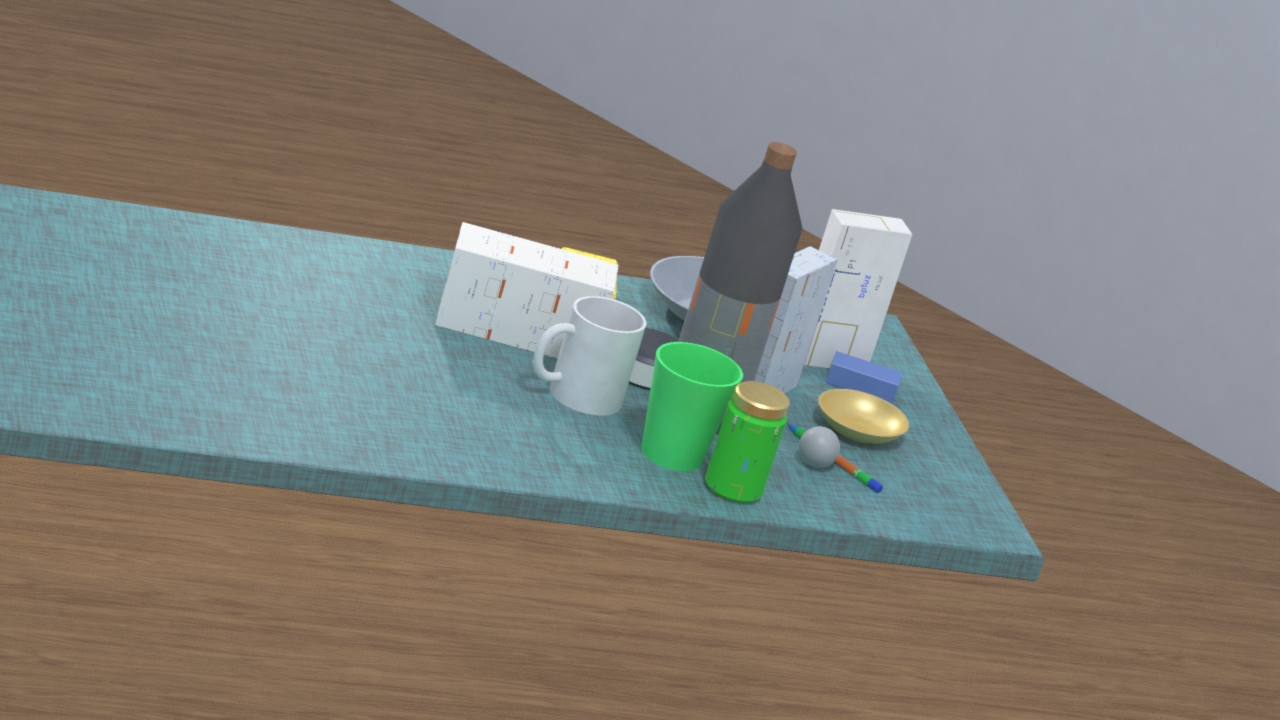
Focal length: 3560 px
How far does the camera sit from the block at (863, 376) (meters)? Leave out the unit.
Answer:
3.88
What's the depth of the bowl at (862, 416) in this frame (meters)? Leave out the unit.
Answer:
3.82
Distance, pixel (701, 634) to pixel (168, 249) (meters)? Leave out the unit.
Answer:
1.49
Depth of the bottle at (747, 264) from the viewer (meters)? Leave out the unit.
Answer:
3.61
depth from camera for the box at (517, 288)
[meters] Leave out the unit.
Answer:
3.73
Tell me the distance from the viewpoint to pixel (704, 453). [meters] Leave out the unit.
Answer:
3.61
